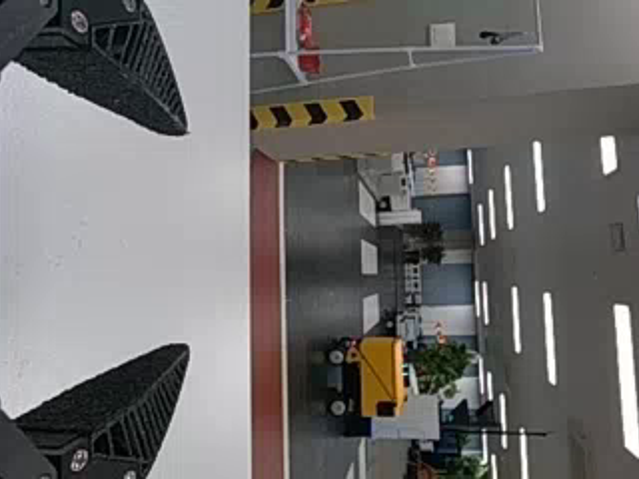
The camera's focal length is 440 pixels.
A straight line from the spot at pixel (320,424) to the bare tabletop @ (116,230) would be 406 cm long.
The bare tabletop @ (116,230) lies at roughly 36 cm from the camera.
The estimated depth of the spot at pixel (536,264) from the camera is 663 cm.
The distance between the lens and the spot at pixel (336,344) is 466 cm.
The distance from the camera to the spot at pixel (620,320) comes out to 351 cm.
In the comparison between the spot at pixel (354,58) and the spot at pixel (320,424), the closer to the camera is the spot at pixel (354,58).
